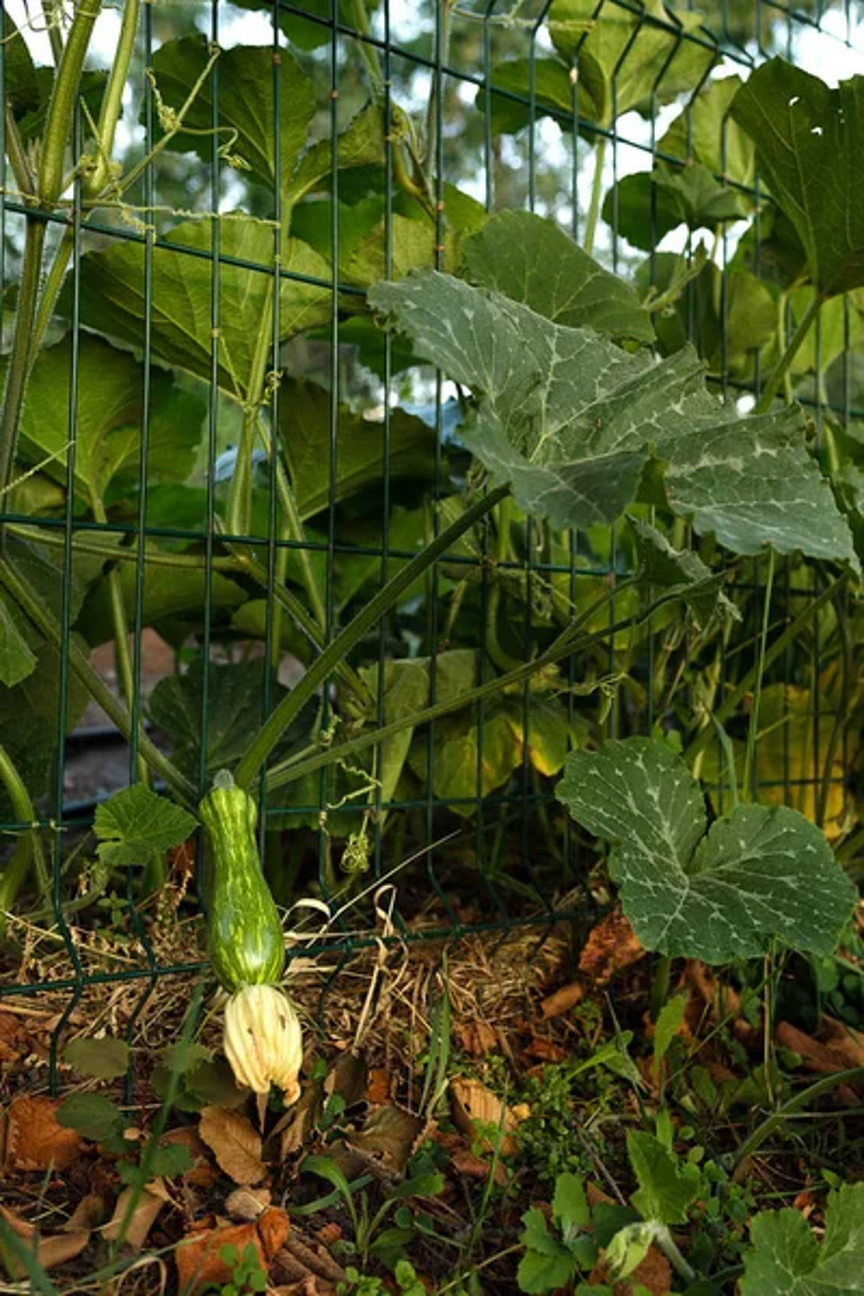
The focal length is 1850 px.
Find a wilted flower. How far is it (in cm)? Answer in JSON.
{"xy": [264, 1040], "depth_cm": 111.2}
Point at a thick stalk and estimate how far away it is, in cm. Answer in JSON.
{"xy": [463, 698], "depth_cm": 129.3}
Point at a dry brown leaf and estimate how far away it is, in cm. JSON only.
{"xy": [210, 1258], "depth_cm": 111.8}
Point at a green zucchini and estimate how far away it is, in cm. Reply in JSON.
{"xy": [238, 893], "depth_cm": 116.9}
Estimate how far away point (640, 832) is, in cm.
132.4
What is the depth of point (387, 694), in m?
1.500
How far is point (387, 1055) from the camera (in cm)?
136.3
